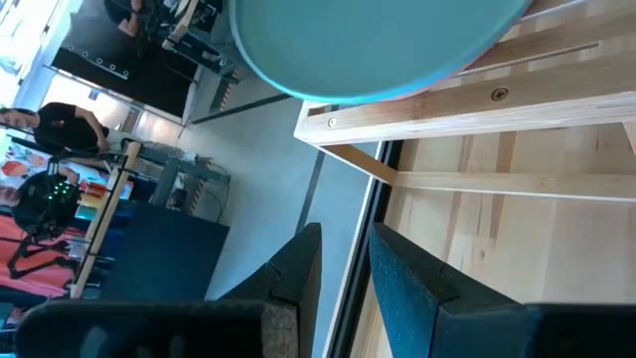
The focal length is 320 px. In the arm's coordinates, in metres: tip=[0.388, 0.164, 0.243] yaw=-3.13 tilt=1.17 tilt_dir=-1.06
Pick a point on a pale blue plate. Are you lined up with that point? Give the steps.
Pale blue plate: at (341, 51)
Going straight down, the gripper lands at: (576, 324)
Gap right in the image ≈ -0.009 m
Gap up in the image ≈ 0.124 m
Image right, in the arm's axes = (cos(yaw), sin(yaw)) = (cos(-3.13), sin(-3.13)) = (-1.000, -0.012)
Image up, in the arm's axes = (-sin(yaw), cos(yaw)) = (0.012, -1.000)
Move = gap right × image right + gap up × image up = -0.009 × (-1.000, -0.012) + 0.124 × (0.012, -1.000) = (0.010, -0.124) m
Goal = tip + move = (0.388, 0.164) + (0.010, -0.124) = (0.398, 0.040) m
Length of the move = √(0.010² + (-0.124)²) = 0.124 m
Lined up (within 0.02 m)? 0.124 ≥ 0.02, so no
